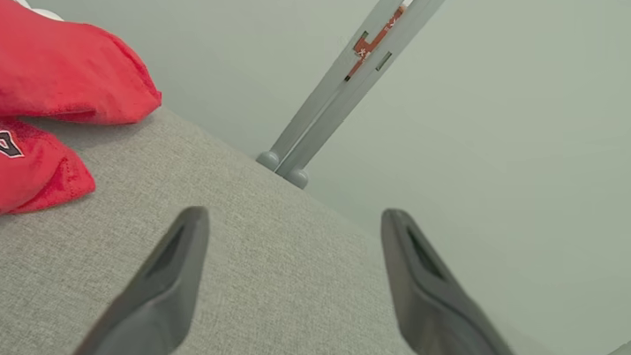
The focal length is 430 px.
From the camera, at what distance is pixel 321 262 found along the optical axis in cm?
38.0

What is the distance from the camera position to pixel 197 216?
0.098 m

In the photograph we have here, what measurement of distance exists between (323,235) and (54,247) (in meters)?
0.251

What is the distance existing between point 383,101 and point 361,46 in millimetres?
103

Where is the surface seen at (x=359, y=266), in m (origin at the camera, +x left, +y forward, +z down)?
(-0.044, 0.425, 0.087)

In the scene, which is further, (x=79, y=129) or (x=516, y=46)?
(x=516, y=46)

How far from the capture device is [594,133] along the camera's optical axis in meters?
0.815

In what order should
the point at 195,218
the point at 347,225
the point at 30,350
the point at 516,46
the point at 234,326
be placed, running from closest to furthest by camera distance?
the point at 195,218 < the point at 30,350 < the point at 234,326 < the point at 347,225 < the point at 516,46

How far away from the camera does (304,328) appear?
30.4 cm

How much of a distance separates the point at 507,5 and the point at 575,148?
0.308m

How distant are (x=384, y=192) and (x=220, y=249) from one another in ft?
1.939

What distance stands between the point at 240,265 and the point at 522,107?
0.655 m

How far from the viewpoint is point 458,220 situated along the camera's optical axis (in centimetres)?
90.3

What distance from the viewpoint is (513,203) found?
884 millimetres

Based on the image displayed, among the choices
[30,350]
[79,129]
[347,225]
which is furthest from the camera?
[347,225]

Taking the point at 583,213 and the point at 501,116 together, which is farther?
the point at 583,213

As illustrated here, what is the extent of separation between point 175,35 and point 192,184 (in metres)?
0.438

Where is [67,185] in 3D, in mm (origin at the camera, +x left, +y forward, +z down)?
(151, 252, 4)

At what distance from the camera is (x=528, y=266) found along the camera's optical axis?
0.972 meters

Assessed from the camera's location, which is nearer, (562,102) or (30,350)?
(30,350)

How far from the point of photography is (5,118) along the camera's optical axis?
9.50 inches

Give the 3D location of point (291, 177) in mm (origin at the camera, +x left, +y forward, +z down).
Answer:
(45, 835, 1)

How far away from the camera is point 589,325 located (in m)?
1.078
